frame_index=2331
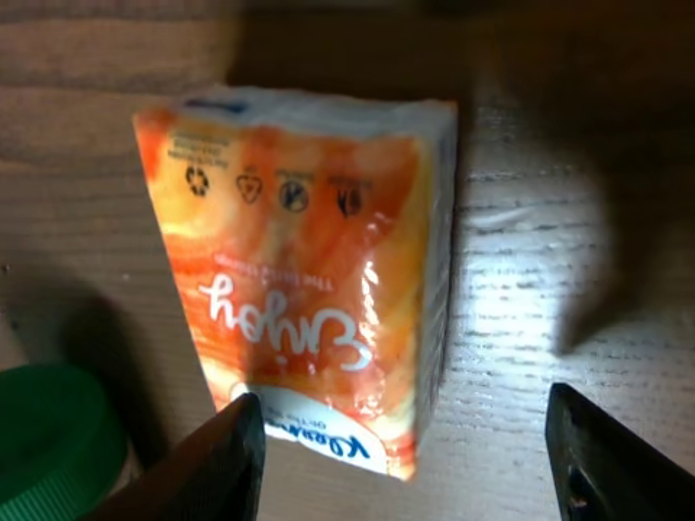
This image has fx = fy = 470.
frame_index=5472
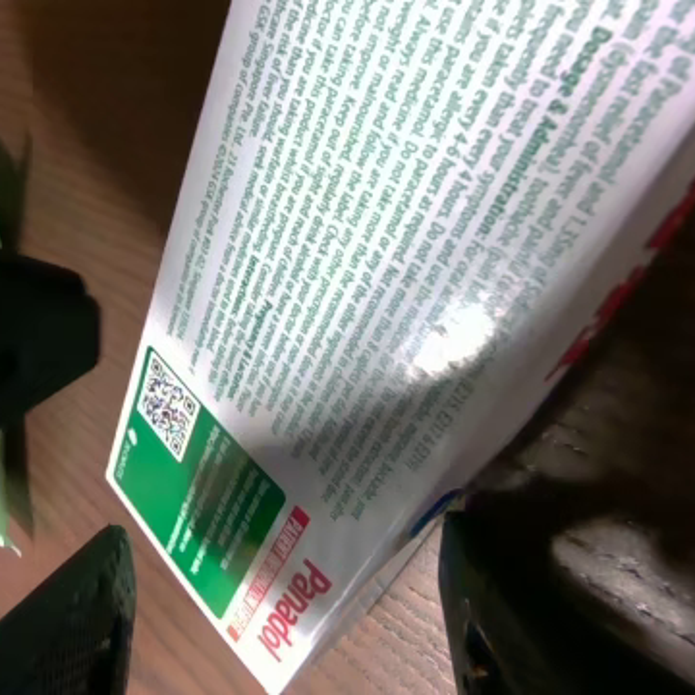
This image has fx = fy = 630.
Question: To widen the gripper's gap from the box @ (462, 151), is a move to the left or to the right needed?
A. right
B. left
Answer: B.

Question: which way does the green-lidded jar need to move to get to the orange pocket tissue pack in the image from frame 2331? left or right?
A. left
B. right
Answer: B.

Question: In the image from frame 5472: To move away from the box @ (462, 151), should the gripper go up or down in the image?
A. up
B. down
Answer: B.

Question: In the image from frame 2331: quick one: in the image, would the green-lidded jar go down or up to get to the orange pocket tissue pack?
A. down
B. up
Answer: B.

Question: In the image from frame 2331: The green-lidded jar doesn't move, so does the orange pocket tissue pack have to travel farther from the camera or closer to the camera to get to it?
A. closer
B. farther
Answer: B.

